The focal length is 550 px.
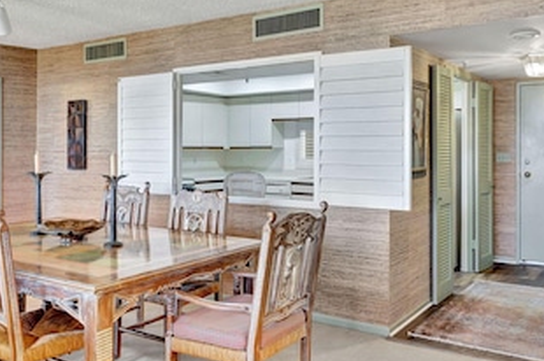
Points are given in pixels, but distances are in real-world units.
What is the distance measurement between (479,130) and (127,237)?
3.93 meters

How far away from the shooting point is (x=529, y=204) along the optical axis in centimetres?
615

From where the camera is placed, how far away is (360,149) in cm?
384

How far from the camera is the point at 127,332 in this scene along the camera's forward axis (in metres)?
3.54

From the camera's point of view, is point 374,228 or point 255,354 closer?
point 255,354

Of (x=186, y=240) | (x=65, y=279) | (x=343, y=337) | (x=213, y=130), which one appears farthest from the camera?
(x=213, y=130)

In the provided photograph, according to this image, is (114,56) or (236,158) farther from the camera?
(236,158)

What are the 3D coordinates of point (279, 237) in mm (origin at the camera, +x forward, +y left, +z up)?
(2336, -33, -235)

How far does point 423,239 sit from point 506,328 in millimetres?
855

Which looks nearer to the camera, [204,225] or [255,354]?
[255,354]

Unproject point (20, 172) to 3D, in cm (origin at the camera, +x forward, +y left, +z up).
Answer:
(598, 272, 10)

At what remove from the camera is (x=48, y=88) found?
5.96 meters

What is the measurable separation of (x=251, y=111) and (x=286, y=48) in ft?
7.96

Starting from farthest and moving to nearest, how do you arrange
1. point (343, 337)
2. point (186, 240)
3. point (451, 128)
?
point (451, 128), point (343, 337), point (186, 240)

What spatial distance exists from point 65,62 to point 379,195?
3814 millimetres

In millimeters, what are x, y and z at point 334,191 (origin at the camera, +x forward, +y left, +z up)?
(3989, -450, -75)

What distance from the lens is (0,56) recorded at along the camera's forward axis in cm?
573

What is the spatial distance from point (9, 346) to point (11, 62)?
14.0ft

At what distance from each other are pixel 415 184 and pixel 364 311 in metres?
0.98

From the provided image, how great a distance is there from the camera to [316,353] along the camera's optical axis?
3590 millimetres

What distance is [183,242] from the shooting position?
10.5 ft

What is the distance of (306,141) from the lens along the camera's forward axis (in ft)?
21.0

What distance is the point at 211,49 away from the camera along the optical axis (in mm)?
4655
